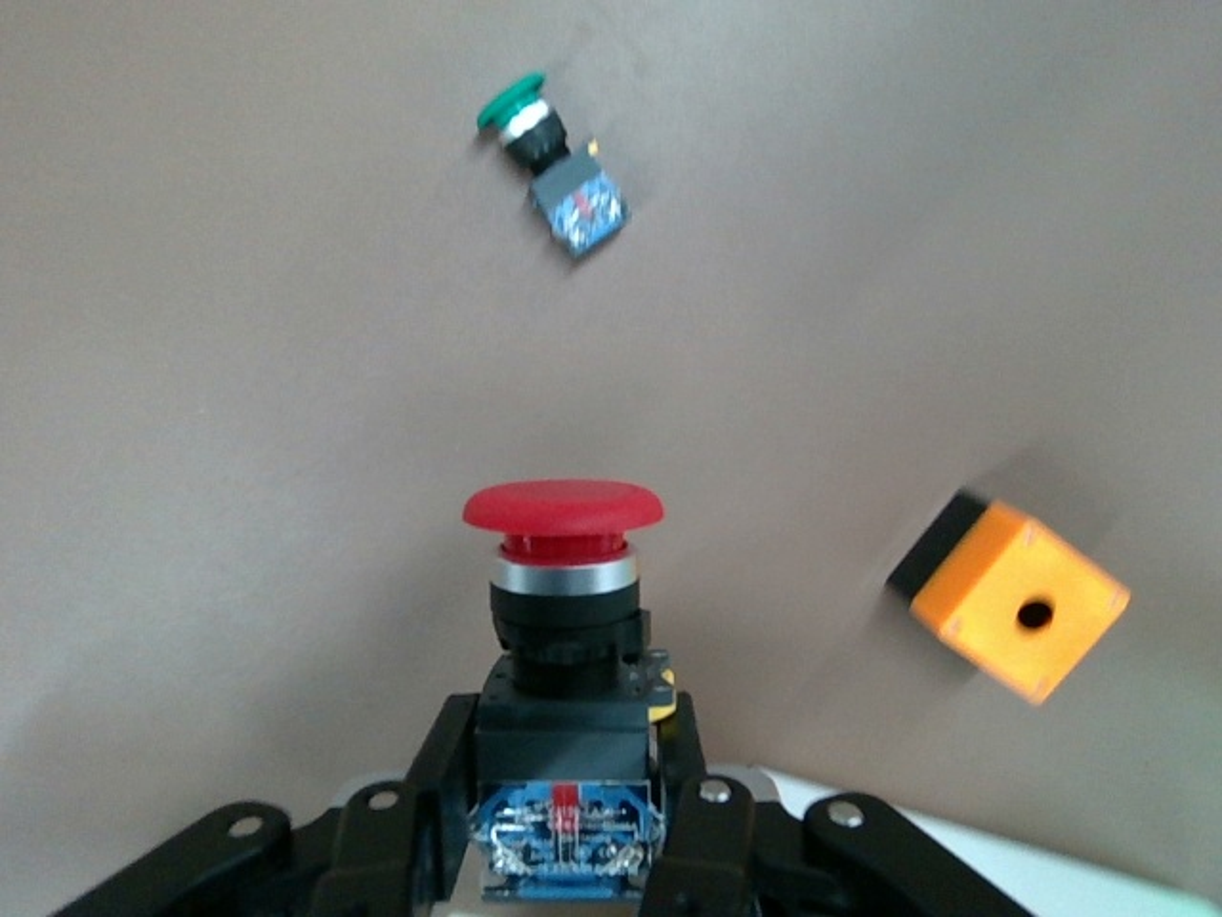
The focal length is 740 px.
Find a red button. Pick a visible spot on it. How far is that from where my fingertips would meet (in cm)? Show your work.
Where the fingertips would meet: at (566, 730), depth: about 16.4 cm
Red button: at (562, 524), depth: about 13.7 cm
Forward = object depth - fingertip depth = 13.7 - 16.4 = -2.7 cm
Right of the fingertips: about 0.1 cm
Down from the fingertips: about -4.8 cm
Straight-line distance = sqrt(forward^2 + right^2 + down^2) = sqrt((-2.7)^2 + 0.1^2 + (-4.8)^2) = 5.5 cm
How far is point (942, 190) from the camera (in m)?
0.382
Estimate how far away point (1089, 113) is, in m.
0.379
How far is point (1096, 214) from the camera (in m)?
0.393
